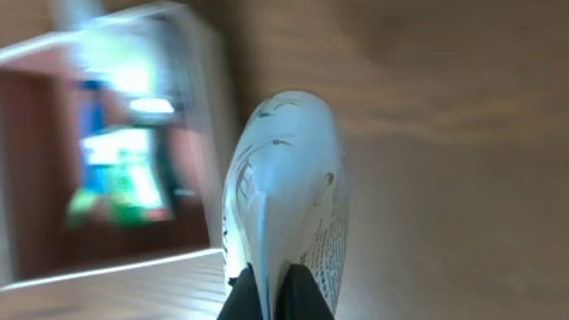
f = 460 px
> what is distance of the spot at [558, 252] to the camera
About 0.377 m
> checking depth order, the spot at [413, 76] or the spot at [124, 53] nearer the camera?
The spot at [124, 53]
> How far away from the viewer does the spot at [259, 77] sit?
About 0.423 m
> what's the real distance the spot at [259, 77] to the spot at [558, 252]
About 0.289 m
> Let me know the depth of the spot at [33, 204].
About 0.416 m
